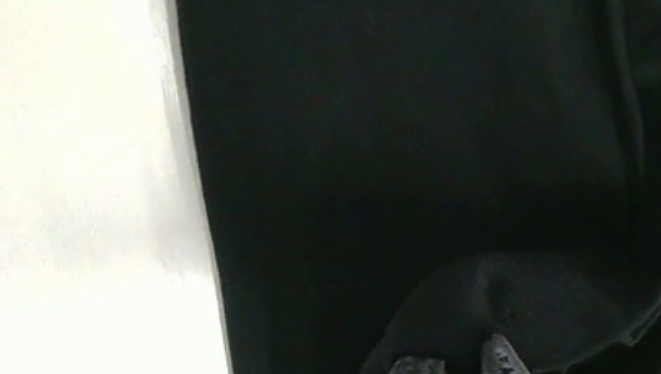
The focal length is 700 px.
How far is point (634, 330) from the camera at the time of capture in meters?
0.155

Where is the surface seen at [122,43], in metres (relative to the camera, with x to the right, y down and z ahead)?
(-0.041, -0.029, 0.159)

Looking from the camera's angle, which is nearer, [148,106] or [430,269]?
[148,106]

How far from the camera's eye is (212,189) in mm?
170

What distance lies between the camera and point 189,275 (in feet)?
0.569

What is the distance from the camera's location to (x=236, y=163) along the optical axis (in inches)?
6.70

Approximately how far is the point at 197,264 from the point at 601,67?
11.7 centimetres

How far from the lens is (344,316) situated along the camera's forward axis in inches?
7.21

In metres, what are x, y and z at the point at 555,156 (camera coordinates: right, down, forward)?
(0.062, -0.009, 0.189)

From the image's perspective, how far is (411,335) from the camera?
13.3 cm

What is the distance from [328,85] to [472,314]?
6.8 cm

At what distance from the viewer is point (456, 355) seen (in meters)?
0.130

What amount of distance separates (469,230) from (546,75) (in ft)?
0.152

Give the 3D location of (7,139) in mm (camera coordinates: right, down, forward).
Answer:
(-63, -9, 156)

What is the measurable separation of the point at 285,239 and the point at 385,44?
0.174 feet

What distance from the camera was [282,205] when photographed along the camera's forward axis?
174 mm

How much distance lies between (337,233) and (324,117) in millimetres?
29

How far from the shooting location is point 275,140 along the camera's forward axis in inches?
6.73

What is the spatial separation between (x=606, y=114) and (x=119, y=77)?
12.3cm

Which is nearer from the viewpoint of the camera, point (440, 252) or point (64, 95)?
point (64, 95)

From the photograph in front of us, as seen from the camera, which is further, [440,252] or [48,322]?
[440,252]
